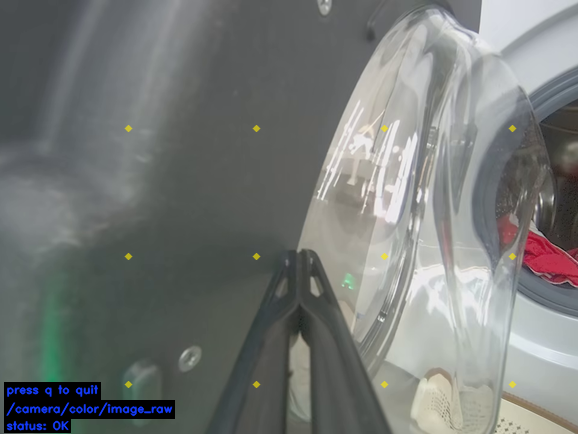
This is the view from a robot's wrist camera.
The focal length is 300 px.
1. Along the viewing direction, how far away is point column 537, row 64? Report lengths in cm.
The range from the camera to point column 537, row 64 is 32.2 cm.
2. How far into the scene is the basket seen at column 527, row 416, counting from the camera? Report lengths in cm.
Looking through the camera, the basket seen at column 527, row 416 is about 44.5 cm away.
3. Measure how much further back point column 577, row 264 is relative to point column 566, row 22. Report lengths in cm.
The distance from the camera to point column 577, row 264 exceeds that to point column 566, row 22 by 13.7 cm.
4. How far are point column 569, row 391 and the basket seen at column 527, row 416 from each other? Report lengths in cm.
The distance of point column 569, row 391 from the basket seen at column 527, row 416 is about 7.6 cm.
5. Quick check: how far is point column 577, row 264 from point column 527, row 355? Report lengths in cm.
Between point column 577, row 264 and point column 527, row 355, the distance is 16.0 cm.
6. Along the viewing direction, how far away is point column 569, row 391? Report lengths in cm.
The camera is separated from point column 569, row 391 by 41.7 cm.
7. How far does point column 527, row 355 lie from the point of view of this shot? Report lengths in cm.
The z-distance from the camera to point column 527, row 355 is 43.7 cm.
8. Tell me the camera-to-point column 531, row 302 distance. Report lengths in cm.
The camera is separated from point column 531, row 302 by 42.6 cm.
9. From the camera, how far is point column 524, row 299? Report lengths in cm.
Relative to the camera, point column 524, row 299 sits at a depth of 43.1 cm.
